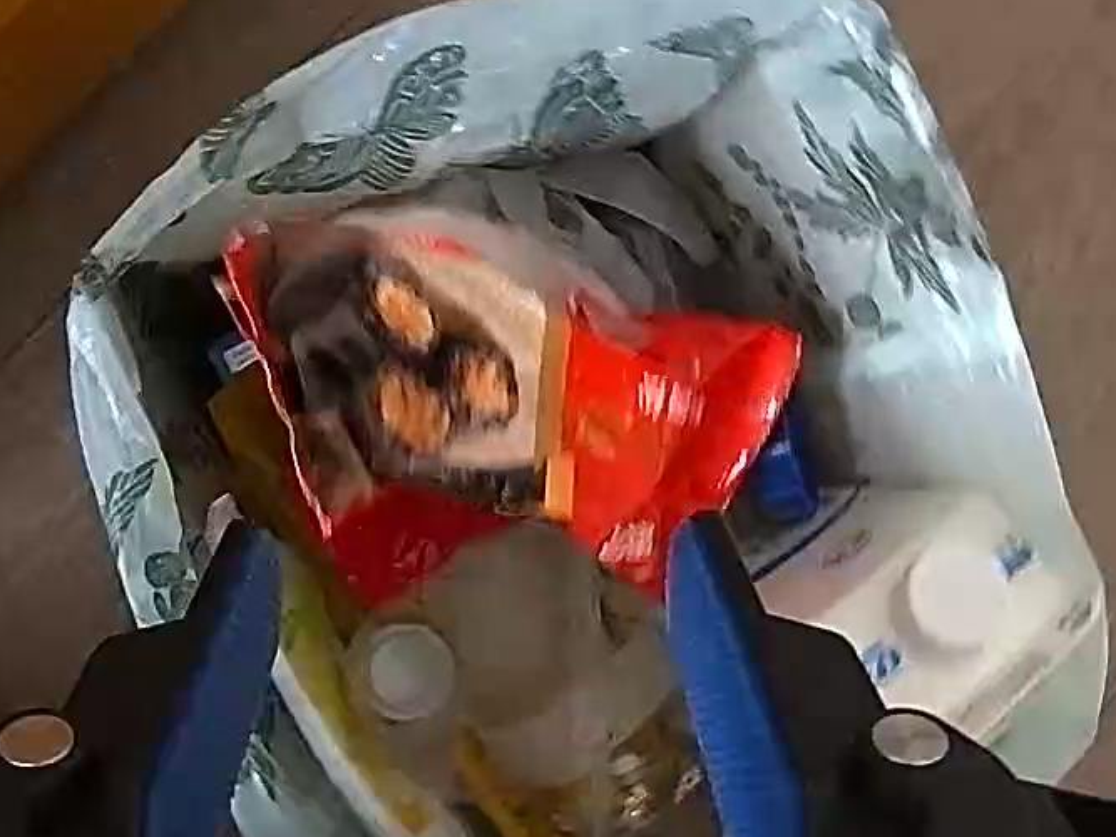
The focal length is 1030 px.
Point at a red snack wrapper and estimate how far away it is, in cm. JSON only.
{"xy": [459, 382], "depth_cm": 25.2}
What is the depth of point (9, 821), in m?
0.07
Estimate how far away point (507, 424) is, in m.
0.25
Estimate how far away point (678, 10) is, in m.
0.23
